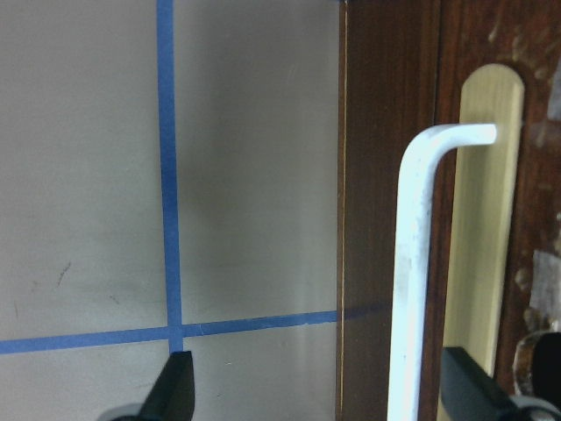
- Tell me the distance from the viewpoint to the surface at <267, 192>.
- 296 millimeters
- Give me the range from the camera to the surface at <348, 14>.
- 271 millimeters
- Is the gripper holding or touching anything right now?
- It doesn't appear to be holding anything; its fingers look open with nothing clearly between them.
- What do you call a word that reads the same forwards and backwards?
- A palindrome
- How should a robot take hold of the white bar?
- Close the fingers gently around its straight section, keeping clear of the wooden edge and the backing behind it.
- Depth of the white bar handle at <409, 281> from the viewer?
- 154 millimeters
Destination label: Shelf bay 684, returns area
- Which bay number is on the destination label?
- Bay 684
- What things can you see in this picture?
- A white bent bar on a tan backing, a dark brown wooden edge, a pale surface with blue lines, and dark gripper fingers.
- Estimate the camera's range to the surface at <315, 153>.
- 299 millimeters
